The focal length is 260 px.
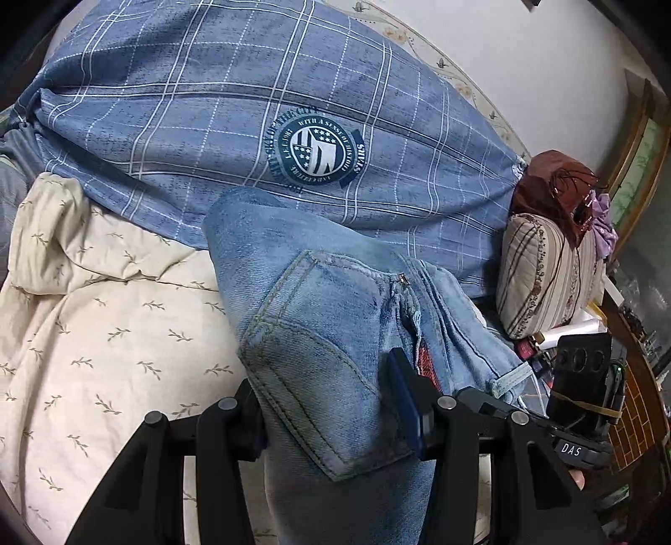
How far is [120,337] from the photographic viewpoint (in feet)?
0.592

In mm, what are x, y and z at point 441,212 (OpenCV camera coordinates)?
(207, -145, 449)

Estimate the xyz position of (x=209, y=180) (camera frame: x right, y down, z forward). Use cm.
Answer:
(-16.1, -14.0, 28.4)

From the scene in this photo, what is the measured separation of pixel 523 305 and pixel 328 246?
0.595 m

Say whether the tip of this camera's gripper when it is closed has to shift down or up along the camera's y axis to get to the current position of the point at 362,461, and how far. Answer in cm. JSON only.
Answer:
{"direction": "down", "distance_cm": 3.2}

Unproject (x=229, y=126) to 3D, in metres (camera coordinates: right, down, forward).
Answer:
(-0.138, -0.214, 0.271)

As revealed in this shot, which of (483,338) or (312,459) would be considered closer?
(312,459)

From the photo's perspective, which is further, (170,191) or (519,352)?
(519,352)

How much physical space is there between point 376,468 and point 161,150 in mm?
346

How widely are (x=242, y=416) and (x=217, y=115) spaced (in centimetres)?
35.7

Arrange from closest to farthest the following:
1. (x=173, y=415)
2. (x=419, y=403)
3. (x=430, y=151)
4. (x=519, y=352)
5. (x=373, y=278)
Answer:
(x=419, y=403), (x=373, y=278), (x=173, y=415), (x=430, y=151), (x=519, y=352)

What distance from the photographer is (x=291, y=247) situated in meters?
0.124

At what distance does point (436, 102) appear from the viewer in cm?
37.6

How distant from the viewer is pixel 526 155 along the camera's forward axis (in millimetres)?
803

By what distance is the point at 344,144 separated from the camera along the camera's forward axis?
1.159 feet

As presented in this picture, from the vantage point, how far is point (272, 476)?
7.7 cm

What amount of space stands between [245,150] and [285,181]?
0.075 meters

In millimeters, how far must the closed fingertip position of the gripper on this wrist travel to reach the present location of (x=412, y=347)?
42

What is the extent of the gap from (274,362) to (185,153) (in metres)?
0.278

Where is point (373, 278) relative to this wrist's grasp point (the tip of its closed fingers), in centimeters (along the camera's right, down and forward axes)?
(2.2, -4.0, 0.9)

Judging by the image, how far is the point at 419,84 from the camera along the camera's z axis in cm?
34.9

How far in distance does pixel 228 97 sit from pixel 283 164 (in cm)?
13.7

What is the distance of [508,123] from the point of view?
0.679 metres

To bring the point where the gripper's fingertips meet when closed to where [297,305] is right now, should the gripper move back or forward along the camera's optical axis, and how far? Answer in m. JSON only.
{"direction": "back", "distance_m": 0.022}

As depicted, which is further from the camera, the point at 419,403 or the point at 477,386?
the point at 477,386

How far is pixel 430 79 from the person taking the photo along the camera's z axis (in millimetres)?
358

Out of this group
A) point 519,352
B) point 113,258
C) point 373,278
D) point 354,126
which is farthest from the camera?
point 519,352
